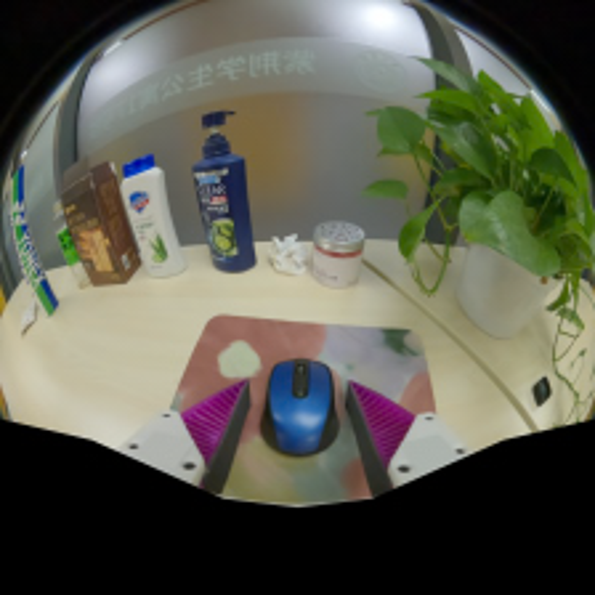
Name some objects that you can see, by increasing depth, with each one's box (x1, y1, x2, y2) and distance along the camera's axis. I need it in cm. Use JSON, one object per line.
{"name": "blue computer mouse", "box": [260, 359, 340, 457], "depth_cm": 15.1}
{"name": "floral mouse pad", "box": [175, 316, 436, 505], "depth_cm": 24.0}
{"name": "white shampoo bottle", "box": [122, 154, 186, 276], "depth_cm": 24.8}
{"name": "dark blue pump bottle", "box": [191, 112, 255, 274], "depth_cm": 24.9}
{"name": "glass jar", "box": [311, 220, 364, 290], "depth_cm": 28.2}
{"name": "crumpled white tissue", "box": [268, 234, 308, 276], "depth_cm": 34.1}

